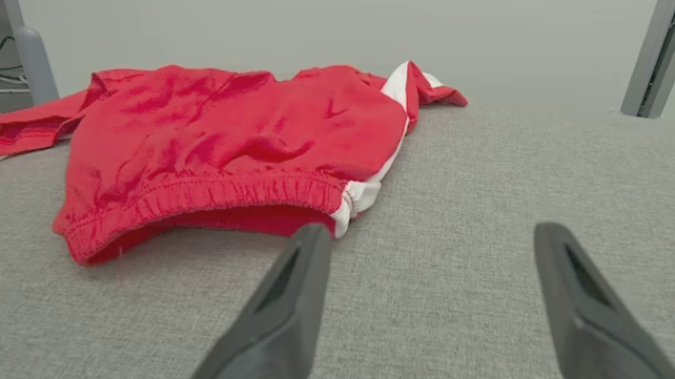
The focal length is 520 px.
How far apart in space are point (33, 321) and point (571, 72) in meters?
0.75

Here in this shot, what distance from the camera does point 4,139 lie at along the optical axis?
1.334 feet

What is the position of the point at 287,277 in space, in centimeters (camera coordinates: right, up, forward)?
(-0.8, -1.6, 9.5)

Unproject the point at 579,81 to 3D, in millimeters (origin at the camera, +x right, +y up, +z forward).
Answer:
(378, 172, 755)

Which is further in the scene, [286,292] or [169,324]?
[169,324]

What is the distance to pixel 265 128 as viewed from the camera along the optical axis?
343mm

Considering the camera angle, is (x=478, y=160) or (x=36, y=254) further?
(x=478, y=160)

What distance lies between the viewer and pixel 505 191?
30.5 cm

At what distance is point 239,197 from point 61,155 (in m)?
0.19

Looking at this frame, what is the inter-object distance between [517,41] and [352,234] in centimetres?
60.4

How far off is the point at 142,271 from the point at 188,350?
0.06 m

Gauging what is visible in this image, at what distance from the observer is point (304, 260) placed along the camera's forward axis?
0.313 feet

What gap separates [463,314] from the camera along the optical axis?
224 millimetres

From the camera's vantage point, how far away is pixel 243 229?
273 millimetres

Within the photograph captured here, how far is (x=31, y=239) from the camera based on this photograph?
28.9 cm

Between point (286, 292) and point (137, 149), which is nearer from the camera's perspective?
point (286, 292)

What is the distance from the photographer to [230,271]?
25.4 cm

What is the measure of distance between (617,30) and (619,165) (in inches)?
18.76

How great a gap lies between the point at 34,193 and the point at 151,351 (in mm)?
158

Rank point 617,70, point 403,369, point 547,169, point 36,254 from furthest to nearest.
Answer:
point 617,70
point 547,169
point 36,254
point 403,369

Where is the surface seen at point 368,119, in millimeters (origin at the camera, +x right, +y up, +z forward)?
(21, 45, 334)

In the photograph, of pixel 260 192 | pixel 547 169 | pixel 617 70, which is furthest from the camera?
pixel 617 70

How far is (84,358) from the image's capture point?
22.1cm
